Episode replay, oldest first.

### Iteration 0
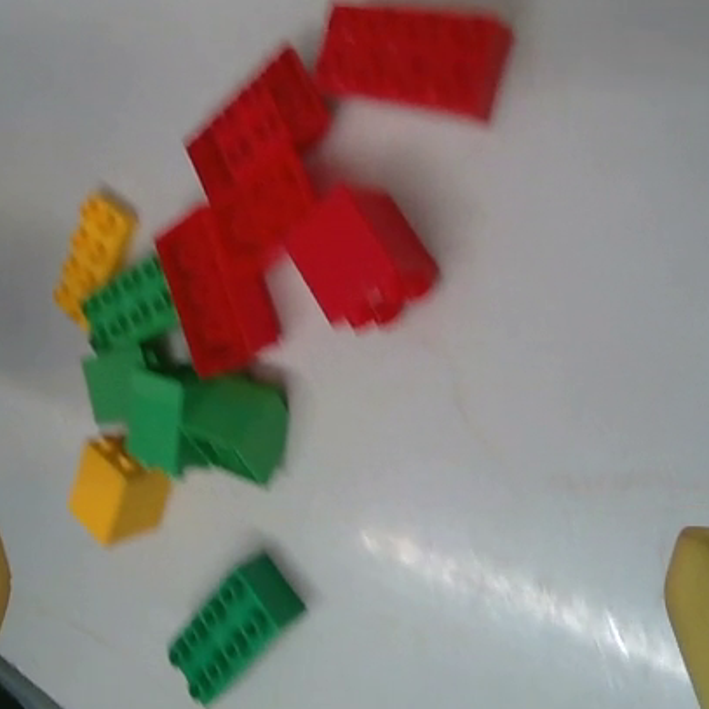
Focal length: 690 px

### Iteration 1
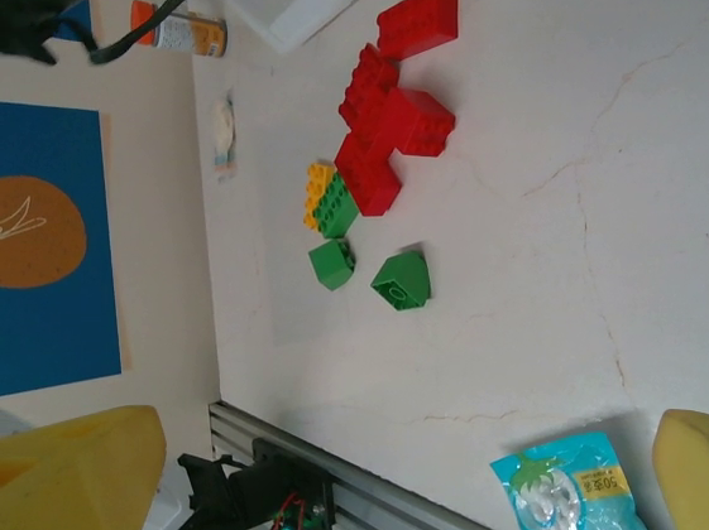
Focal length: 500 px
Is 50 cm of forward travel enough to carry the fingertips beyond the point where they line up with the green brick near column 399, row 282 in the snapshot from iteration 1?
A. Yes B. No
A. Yes
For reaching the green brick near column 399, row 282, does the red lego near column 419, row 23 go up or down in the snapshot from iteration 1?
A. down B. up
A. down
